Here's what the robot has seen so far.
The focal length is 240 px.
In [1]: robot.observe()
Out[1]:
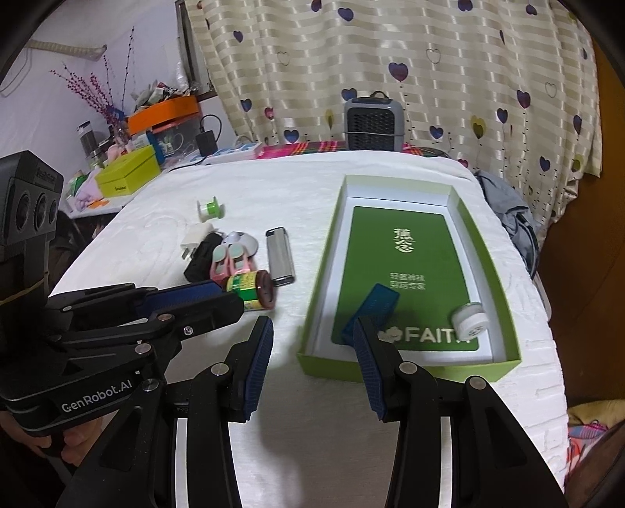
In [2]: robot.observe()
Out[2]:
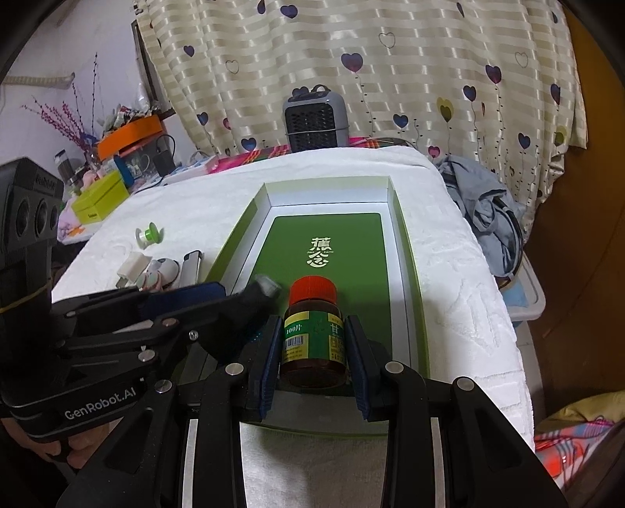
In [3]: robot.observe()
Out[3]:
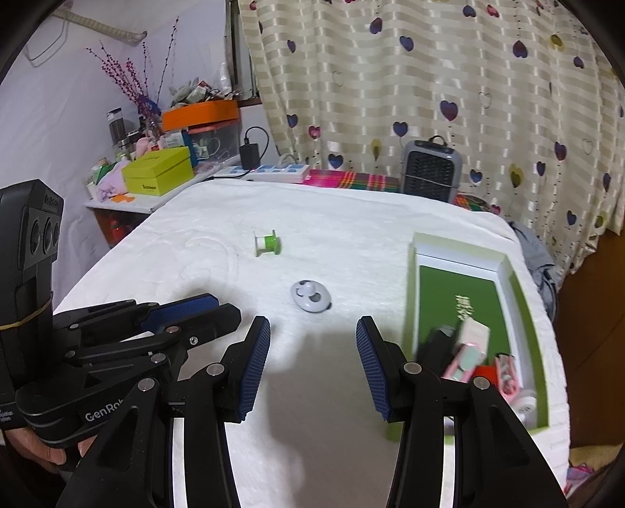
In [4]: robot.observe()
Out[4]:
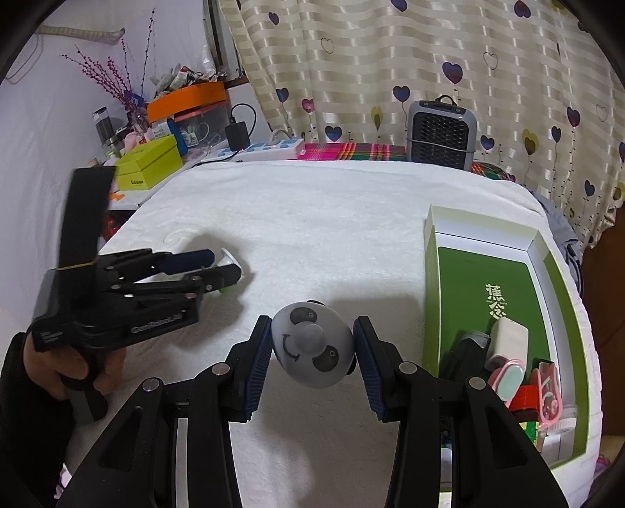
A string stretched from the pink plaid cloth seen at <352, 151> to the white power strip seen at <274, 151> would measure 169 millimeters.
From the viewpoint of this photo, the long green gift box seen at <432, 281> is 172 millimeters away.
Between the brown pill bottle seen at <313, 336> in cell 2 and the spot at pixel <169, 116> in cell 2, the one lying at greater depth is the spot at pixel <169, 116> in cell 2.
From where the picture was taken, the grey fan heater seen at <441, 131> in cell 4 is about 294 millimeters away.
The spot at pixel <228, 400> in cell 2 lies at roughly 61 millimeters from the camera.
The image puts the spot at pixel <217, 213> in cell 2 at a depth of 319 millimeters.
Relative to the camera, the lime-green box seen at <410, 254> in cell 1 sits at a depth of 226 millimeters.
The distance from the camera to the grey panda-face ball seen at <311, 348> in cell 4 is 99 millimeters.
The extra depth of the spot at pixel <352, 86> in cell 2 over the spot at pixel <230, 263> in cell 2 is 345 millimeters.
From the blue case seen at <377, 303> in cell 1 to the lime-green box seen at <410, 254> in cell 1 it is 82 millimeters.
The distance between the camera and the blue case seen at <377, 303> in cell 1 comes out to 173 millimeters.
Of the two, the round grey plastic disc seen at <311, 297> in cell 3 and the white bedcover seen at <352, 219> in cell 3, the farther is the white bedcover.
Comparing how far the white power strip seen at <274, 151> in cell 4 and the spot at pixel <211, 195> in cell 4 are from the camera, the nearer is the spot at pixel <211, 195> in cell 4.
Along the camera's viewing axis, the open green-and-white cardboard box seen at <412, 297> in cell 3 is 221 millimeters out.
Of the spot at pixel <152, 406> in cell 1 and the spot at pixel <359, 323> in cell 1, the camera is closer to the spot at pixel <152, 406> in cell 1.
